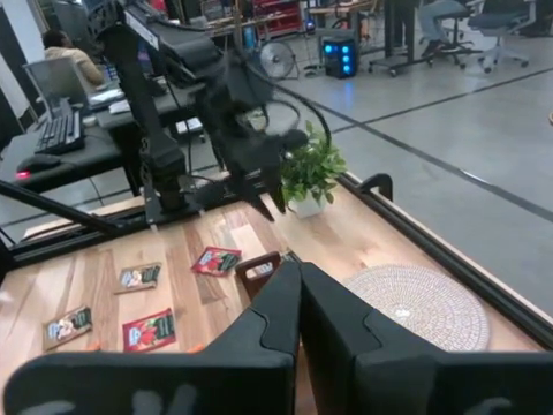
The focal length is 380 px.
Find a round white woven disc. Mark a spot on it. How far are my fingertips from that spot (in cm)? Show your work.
Where the fingertips would meet: at (297, 274), depth ≈ 10.9 cm
Round white woven disc: at (419, 299), depth ≈ 50.3 cm
Ahead = object depth − fingertip depth = 50.3 − 10.9 = 39.4 cm
Right of the fingertips ≈ 20.4 cm
Down from the fingertips ≈ 10.1 cm
Straight-line distance = √(ahead² + right² + down²) = √(39.4² + 20.4² + 10.1²) = 45.5 cm
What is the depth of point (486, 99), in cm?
345.2
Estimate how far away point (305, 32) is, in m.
5.187
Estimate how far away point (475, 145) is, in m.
2.713
